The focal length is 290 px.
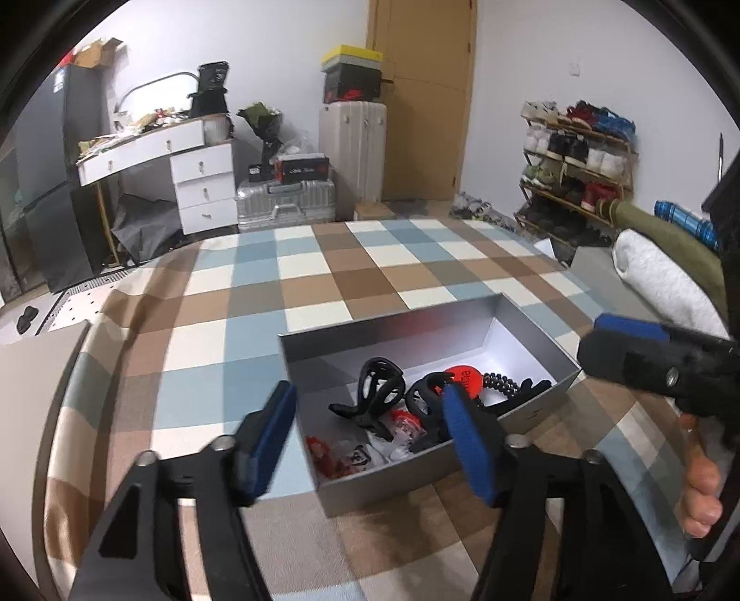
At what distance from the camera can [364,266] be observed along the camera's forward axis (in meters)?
0.37

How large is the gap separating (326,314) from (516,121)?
2.07m

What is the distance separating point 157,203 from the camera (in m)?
1.37

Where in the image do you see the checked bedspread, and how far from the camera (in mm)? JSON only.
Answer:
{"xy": [324, 278], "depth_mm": 346}

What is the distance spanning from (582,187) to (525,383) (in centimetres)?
150.7

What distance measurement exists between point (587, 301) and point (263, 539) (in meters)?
0.49

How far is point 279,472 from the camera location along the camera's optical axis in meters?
0.16

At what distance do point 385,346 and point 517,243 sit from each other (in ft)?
1.47

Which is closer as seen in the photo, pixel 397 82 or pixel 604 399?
pixel 604 399

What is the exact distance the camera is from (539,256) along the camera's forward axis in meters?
0.47

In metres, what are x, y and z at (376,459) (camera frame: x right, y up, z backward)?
(0.004, -0.092, -0.166)

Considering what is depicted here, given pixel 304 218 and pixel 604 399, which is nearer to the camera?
pixel 604 399

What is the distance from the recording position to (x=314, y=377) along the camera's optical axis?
0.20m

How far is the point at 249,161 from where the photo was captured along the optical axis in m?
1.54

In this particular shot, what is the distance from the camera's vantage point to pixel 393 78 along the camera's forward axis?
4.931ft

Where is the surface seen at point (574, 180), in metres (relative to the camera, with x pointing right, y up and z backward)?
(1.080, 0.720, -1.092)

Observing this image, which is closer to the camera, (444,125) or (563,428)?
(563,428)

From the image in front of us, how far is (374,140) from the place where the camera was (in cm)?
134.0

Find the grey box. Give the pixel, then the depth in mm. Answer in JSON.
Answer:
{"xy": [532, 412], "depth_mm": 151}
